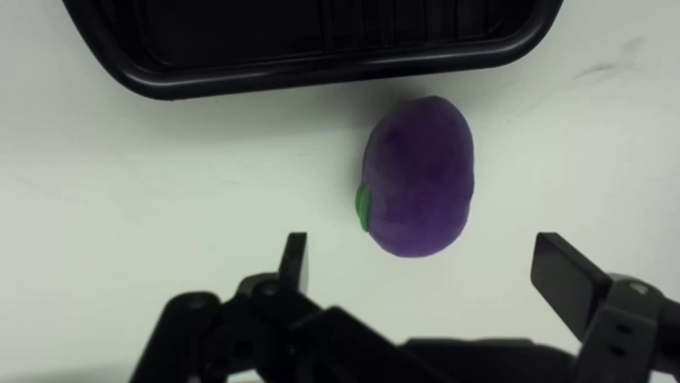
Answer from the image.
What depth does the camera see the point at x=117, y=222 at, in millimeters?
I'd say 266 mm.

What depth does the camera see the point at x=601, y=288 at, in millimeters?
I'd say 120 mm.

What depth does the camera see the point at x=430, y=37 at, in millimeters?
I'd say 239 mm.

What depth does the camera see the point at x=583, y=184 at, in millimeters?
I'd say 277 mm.

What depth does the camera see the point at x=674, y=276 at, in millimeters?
I'd say 305 mm.

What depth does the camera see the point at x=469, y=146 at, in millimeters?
I'd say 210 mm.

